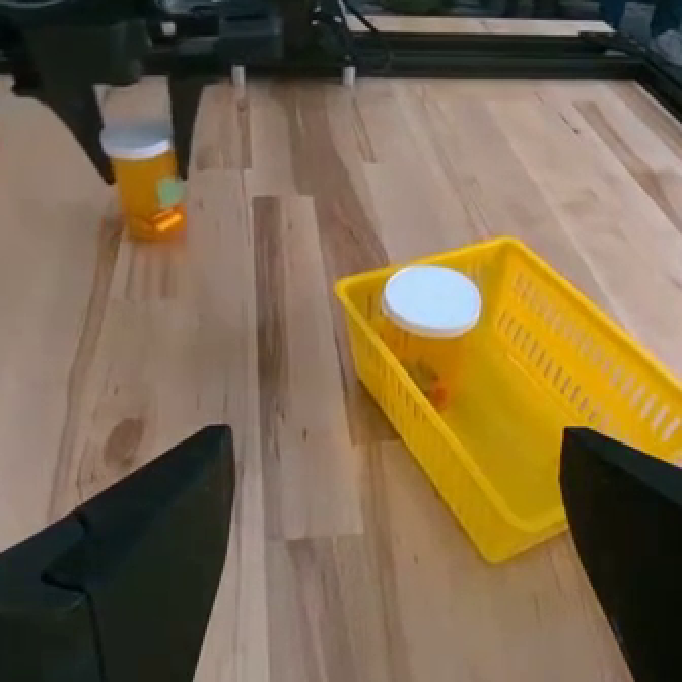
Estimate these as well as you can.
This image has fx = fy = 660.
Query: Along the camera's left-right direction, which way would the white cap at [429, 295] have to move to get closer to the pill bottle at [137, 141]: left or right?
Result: left
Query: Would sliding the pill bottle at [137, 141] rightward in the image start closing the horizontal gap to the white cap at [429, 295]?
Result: yes
